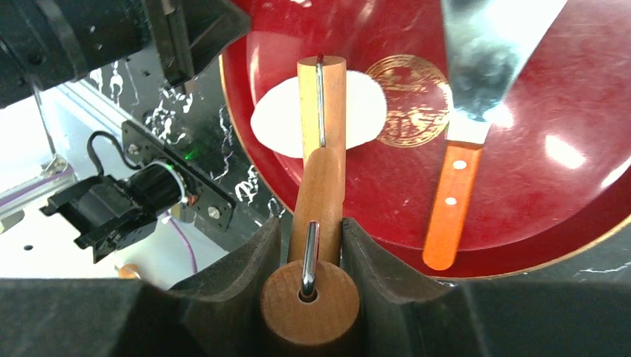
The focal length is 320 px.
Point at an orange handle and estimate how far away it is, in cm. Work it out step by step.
Position in the image: (463, 152)
Edge pixels: (434, 201), (467, 209)
Size in pixels = sqrt((467 - 434)^2 + (209 - 201)^2) = 34 px
True size: about 2.5 cm
Distance = focal length * true size / size in pixels = 320 * 2.5 / 34 = 23.5 cm
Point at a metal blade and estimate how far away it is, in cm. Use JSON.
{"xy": [495, 29], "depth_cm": 18.9}
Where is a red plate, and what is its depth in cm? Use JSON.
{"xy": [551, 200], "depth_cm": 22.3}
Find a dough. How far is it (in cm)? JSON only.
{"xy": [274, 122], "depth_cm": 29.6}
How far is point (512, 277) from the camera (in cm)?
26.6
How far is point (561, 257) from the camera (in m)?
0.22
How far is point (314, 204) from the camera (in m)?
0.15
